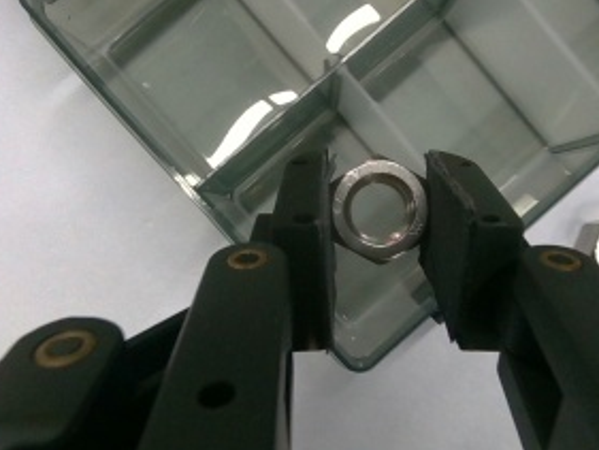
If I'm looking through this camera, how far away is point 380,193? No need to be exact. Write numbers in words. six inches
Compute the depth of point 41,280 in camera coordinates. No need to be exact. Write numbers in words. six inches
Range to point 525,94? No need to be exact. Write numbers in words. six inches
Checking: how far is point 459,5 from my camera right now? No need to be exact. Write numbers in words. six inches
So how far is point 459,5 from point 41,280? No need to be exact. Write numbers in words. six inches
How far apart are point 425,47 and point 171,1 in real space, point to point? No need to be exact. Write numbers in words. three inches
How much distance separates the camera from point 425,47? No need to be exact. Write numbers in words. six inches
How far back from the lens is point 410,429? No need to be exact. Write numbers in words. six inches
